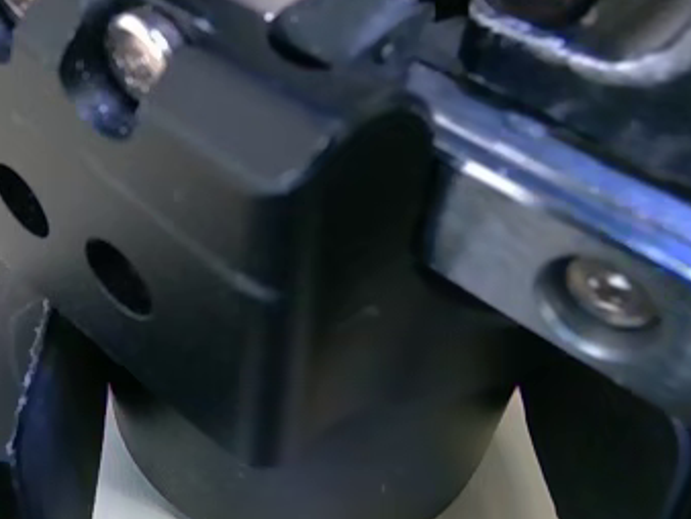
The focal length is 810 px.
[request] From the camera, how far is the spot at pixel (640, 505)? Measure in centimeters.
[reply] Estimated at 7.2 cm.
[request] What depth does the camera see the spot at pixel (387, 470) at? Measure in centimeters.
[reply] It's 7.8 cm away.
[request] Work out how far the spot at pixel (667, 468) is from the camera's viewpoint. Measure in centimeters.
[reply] Looks like 6.9 cm.
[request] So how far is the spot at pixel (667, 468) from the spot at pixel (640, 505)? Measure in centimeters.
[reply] Approximately 0.5 cm.
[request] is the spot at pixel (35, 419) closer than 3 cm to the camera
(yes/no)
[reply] no
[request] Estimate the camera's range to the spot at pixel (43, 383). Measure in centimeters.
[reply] Roughly 6.4 cm from the viewpoint.
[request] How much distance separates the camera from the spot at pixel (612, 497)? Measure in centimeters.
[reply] It's 7.6 cm away.
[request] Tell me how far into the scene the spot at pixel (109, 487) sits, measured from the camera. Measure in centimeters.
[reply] I'd estimate 8.7 cm.
